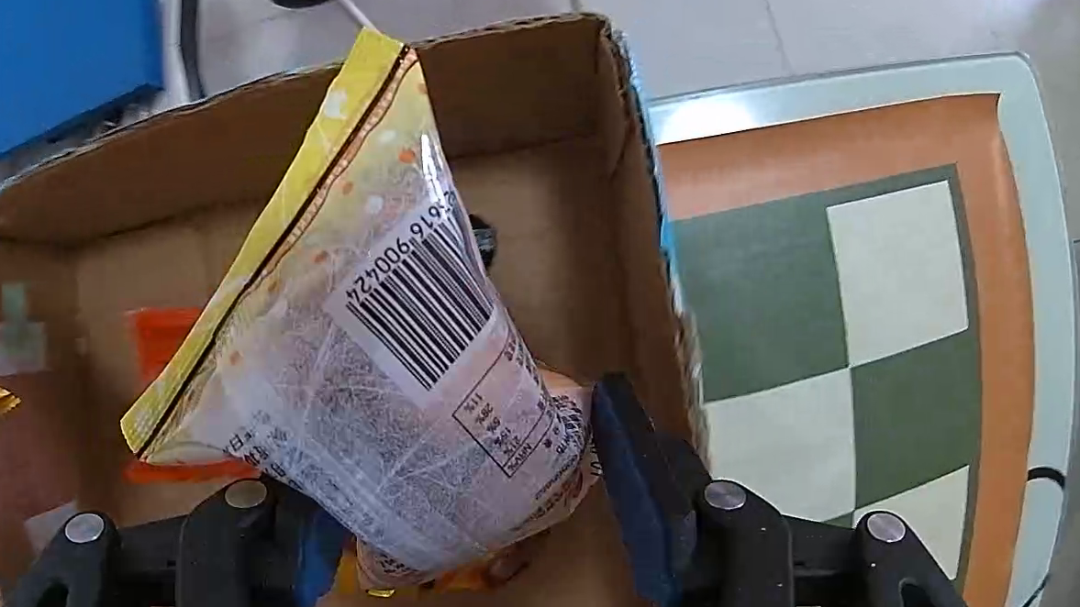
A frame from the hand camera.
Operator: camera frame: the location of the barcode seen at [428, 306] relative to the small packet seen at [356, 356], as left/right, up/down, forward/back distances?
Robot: 1.1 centimetres right, 0.7 centimetres up, 0.4 centimetres forward
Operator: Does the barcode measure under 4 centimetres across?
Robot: yes
